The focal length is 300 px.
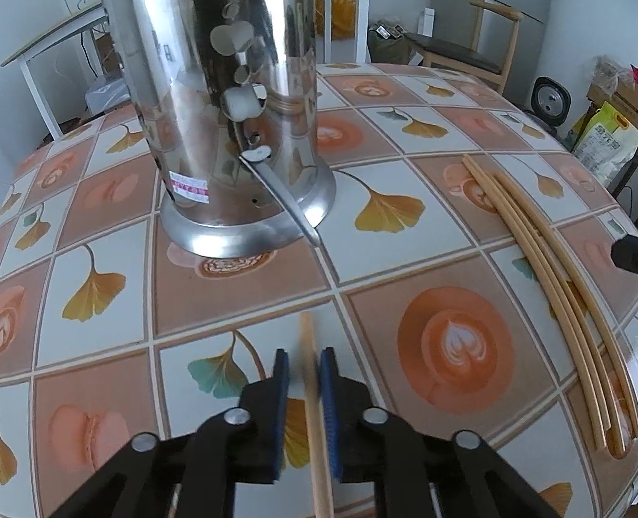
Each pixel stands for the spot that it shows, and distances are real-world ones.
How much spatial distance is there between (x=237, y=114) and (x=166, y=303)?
0.333ft

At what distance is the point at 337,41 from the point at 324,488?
5.969 feet

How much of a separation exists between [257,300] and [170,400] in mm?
65

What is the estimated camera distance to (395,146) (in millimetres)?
235

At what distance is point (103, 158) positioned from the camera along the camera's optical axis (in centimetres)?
24.1

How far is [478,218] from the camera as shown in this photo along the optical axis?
0.187 metres

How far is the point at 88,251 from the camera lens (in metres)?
0.167

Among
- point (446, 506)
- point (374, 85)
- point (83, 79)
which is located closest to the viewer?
point (446, 506)

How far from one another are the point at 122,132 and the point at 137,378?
0.962ft

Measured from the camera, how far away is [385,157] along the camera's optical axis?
225 mm

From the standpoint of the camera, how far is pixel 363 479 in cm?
6.1

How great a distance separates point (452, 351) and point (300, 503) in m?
0.097

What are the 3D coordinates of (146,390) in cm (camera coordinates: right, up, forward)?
(-8.1, -6.1, 11.4)

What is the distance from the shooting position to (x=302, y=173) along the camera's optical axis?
160 mm

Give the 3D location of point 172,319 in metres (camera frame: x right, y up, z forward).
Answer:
(-0.075, -0.030, 0.138)

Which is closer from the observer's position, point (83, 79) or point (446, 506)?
point (446, 506)

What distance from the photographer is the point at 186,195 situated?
0.473 ft

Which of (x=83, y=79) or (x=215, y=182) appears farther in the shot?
(x=83, y=79)

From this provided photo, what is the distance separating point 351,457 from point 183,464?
43 mm

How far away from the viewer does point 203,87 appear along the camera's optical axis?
9.7 cm

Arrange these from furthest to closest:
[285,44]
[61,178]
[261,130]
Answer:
[61,178]
[261,130]
[285,44]

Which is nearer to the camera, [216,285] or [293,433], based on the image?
[293,433]

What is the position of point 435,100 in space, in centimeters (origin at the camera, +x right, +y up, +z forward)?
(14.5, 19.8, 31.4)
